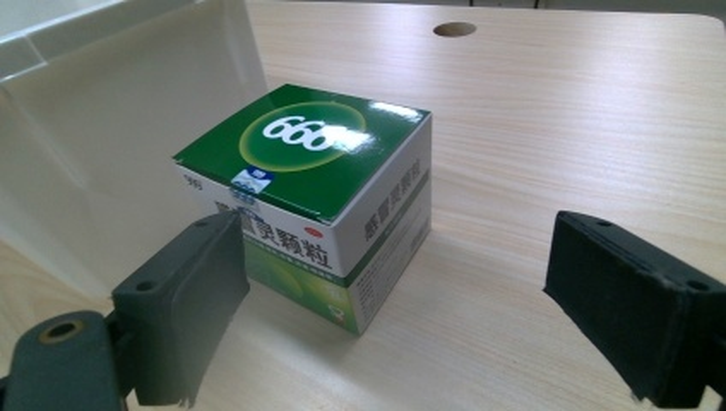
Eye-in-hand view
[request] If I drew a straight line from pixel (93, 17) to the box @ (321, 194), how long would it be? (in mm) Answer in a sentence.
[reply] The distance from pixel (93, 17) to the box @ (321, 194) is 114 mm.
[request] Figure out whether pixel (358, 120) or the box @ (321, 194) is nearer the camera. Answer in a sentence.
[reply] Comparing the box @ (321, 194) with pixel (358, 120), the nearer to the camera is the box @ (321, 194).
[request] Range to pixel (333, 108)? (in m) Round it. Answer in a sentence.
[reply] Pixel (333, 108) has a depth from the camera of 0.17 m.
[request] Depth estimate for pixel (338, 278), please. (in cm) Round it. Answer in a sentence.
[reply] In this image, the depth of pixel (338, 278) is roughly 15 cm.
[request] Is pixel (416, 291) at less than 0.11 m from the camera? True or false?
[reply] False.
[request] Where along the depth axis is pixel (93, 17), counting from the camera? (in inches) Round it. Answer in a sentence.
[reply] From the lens, pixel (93, 17) is about 6 in away.
